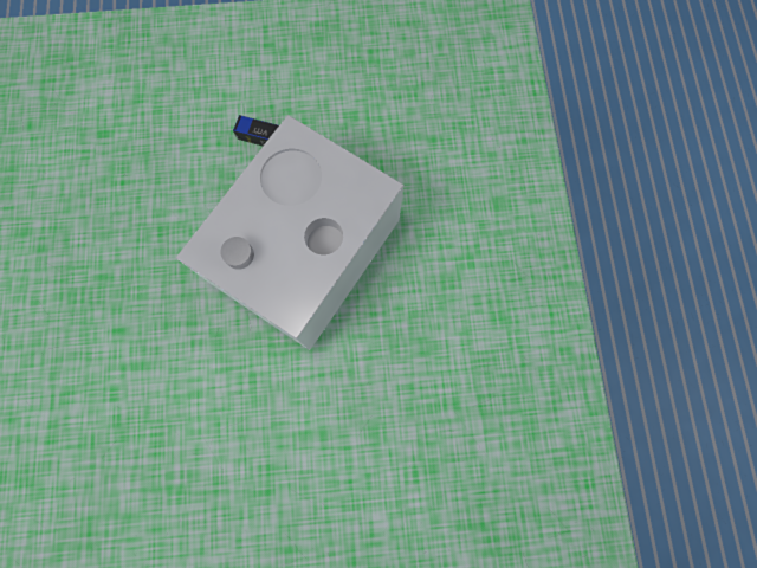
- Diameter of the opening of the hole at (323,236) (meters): 0.029 metres
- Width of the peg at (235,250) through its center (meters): 0.021 metres
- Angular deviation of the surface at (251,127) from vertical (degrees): 89 degrees
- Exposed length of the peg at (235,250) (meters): 0.010 metres
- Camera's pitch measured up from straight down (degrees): 14 degrees
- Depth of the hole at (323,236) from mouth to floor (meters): 0.017 metres
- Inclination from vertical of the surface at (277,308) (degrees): 90 degrees
